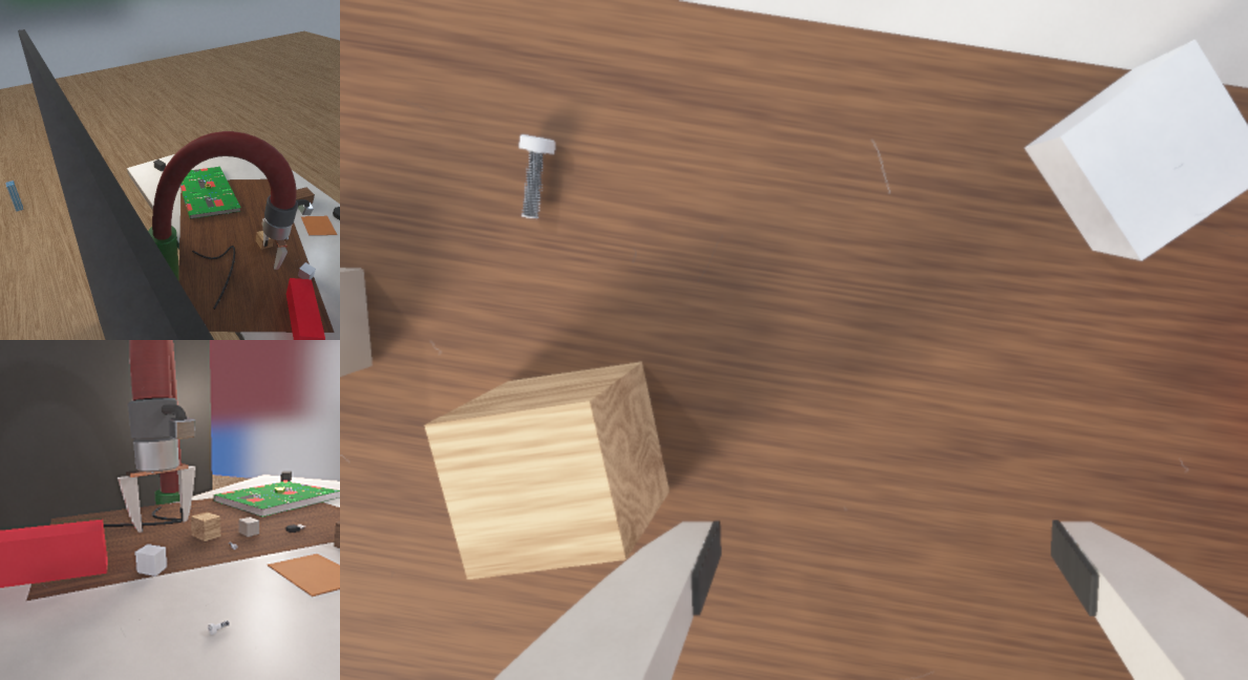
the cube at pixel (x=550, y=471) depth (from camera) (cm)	14.9
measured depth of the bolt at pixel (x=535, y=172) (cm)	16.8
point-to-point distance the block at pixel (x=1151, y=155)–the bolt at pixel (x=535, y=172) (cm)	13.4
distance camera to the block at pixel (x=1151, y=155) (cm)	13.1
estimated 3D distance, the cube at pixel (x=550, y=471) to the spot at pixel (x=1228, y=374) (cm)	16.0
